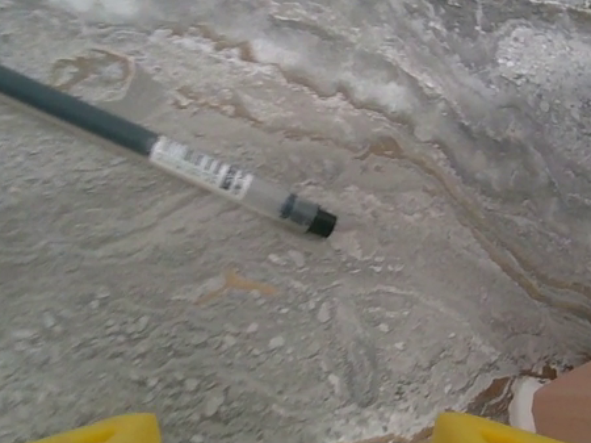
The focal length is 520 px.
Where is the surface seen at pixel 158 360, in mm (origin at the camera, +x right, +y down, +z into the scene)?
(-35, 35, 128)

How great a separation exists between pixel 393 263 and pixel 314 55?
0.225ft

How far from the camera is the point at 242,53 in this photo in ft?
0.512

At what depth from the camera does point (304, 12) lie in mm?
165

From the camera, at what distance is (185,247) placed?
0.137m

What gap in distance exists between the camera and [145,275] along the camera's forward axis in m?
0.132

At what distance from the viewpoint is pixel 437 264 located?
15.6cm

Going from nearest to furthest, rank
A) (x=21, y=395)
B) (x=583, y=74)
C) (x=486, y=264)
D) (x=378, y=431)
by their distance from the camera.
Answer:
1. (x=21, y=395)
2. (x=378, y=431)
3. (x=486, y=264)
4. (x=583, y=74)

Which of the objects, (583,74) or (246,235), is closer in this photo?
(246,235)

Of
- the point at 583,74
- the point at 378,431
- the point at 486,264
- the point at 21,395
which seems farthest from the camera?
the point at 583,74

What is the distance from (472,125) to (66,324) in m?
0.137

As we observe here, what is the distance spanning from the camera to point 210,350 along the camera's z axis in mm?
132

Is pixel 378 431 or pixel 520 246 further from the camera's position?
pixel 520 246

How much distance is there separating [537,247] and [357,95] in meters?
0.077

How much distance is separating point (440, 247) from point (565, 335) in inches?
1.99

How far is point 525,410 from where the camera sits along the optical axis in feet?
0.500

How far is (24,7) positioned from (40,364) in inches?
3.77

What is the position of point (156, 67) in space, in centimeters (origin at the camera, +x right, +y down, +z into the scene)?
(-3.9, -4.3, 14.8)

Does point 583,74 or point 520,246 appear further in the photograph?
point 583,74

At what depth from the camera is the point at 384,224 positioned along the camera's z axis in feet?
0.508

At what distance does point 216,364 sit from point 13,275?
0.055 metres

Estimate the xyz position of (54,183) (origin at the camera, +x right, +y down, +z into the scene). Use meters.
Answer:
(-0.062, -0.010, 0.132)

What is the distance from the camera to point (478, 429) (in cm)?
8.0
